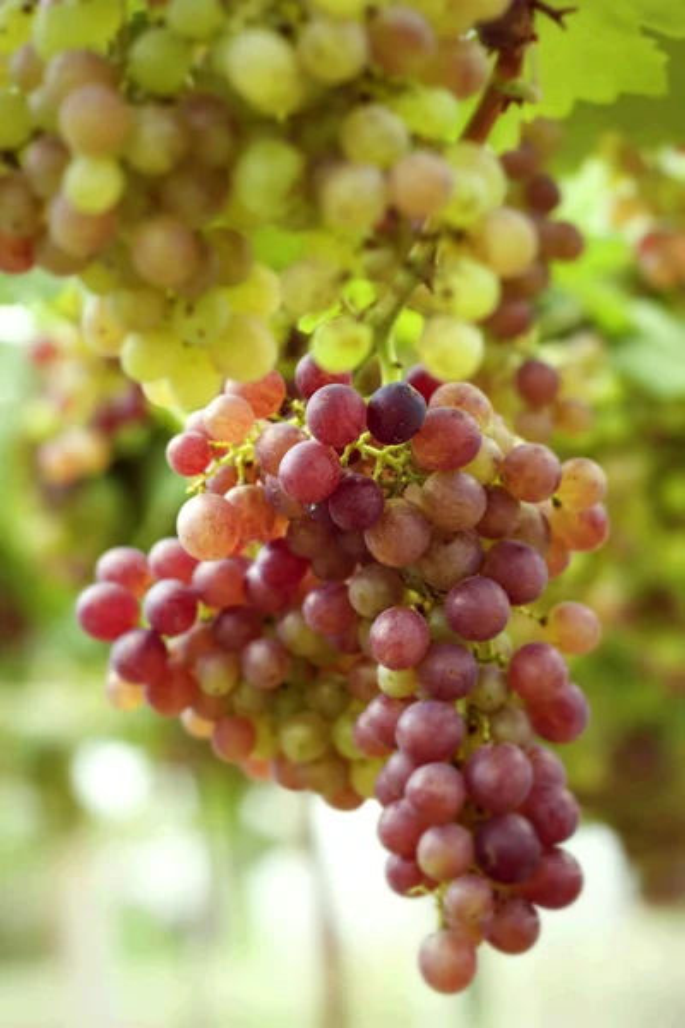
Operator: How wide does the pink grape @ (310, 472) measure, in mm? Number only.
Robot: 17
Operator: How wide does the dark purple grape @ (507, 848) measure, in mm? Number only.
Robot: 20
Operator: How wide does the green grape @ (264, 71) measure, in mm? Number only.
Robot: 22
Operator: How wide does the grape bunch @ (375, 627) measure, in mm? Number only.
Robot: 139
